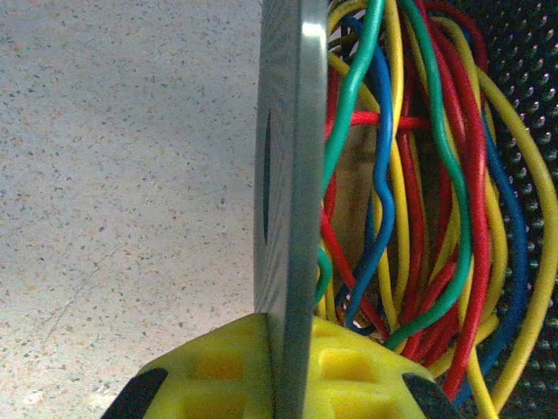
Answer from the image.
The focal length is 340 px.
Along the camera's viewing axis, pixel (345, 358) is 7.1 centimetres out.
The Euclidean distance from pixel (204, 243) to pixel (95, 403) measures 14.3 centimetres.
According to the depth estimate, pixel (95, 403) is 25.1 centimetres from the camera.
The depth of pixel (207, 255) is 28.1 centimetres.
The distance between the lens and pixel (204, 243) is 28.0 centimetres.
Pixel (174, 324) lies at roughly 27.0 centimetres from the camera.
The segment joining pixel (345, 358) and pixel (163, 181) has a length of 23.5 centimetres.
